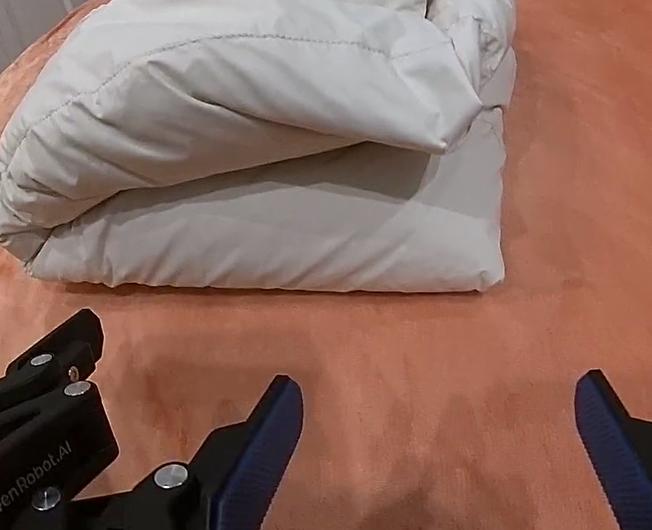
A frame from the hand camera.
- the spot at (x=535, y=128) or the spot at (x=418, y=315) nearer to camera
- That would be the spot at (x=418, y=315).
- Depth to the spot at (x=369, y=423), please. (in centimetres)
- I'd estimate 18.2cm.
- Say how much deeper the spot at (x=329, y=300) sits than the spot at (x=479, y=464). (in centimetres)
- Around 5.9cm, I think.
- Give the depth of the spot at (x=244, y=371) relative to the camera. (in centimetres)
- Depth: 20.6cm.
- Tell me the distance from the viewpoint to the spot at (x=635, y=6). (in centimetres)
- 39.0cm.
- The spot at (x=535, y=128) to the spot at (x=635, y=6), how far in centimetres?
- They're about 30.4cm apart.
